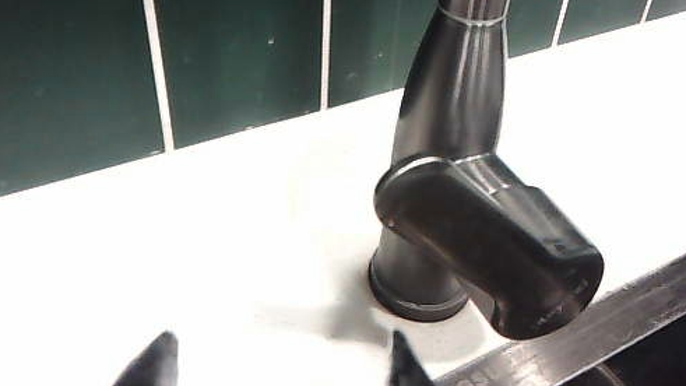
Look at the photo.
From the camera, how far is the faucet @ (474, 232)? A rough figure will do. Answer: Approximately 0.17 metres
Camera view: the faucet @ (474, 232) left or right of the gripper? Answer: Right
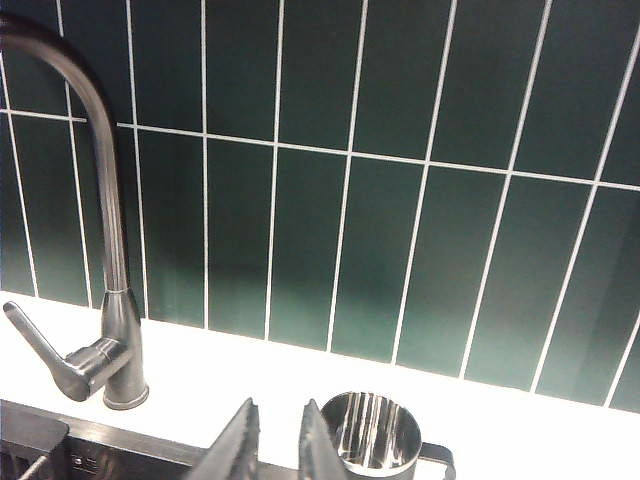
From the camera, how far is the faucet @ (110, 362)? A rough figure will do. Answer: Approximately 0.46 metres
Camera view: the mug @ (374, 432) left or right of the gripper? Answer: Right
